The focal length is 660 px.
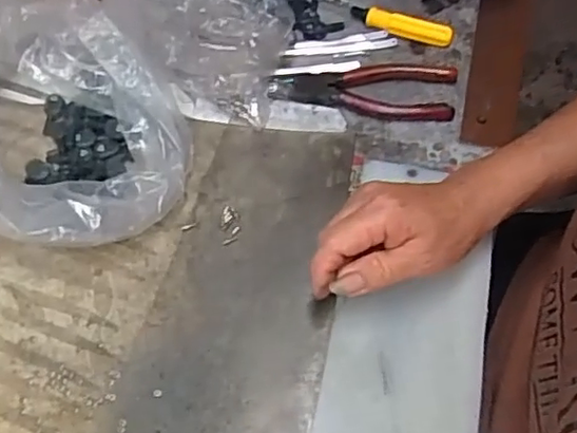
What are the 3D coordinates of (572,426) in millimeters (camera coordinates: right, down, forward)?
(127, 94, 297)

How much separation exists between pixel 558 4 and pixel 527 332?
105.4cm

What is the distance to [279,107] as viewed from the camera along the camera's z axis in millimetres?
507

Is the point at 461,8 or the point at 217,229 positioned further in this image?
the point at 461,8

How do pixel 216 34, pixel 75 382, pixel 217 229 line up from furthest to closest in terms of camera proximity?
pixel 216 34
pixel 217 229
pixel 75 382

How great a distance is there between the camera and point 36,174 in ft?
1.579

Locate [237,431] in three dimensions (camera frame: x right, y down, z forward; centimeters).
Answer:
(-3.0, 12.9, 39.6)

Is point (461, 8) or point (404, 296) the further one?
point (461, 8)

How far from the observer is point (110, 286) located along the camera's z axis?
44.8cm

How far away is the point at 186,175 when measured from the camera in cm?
47.2

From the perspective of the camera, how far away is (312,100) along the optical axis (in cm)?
50.4

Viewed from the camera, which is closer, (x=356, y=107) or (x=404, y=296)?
(x=404, y=296)

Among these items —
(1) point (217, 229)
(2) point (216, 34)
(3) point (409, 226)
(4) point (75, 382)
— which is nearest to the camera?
(3) point (409, 226)

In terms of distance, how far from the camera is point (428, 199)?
38.4 cm

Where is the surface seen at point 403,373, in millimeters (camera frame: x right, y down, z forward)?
(69, 94, 400)

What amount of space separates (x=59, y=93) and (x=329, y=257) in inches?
10.25

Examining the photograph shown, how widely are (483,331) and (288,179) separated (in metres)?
0.169

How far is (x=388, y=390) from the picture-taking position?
396 millimetres

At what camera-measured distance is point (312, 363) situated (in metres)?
0.414

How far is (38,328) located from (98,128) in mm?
153

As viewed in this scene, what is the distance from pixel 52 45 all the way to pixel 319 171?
22.5 cm

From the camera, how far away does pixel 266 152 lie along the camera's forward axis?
48.8cm

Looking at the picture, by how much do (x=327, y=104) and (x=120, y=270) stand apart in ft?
0.641
